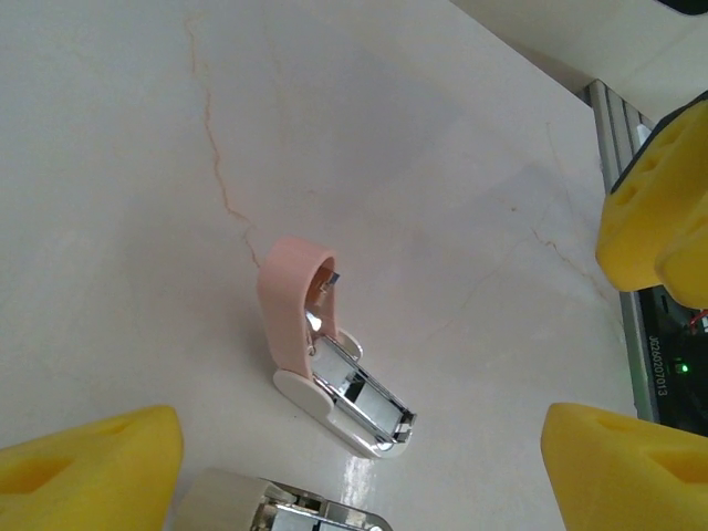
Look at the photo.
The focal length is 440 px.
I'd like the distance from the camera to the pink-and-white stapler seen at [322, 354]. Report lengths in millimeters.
166
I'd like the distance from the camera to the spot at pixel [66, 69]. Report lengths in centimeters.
18
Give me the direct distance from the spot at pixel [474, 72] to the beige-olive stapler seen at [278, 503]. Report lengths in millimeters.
321
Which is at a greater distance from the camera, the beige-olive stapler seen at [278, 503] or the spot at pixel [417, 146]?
spot at pixel [417, 146]
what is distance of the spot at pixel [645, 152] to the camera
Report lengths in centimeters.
15
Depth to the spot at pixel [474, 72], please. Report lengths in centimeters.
33
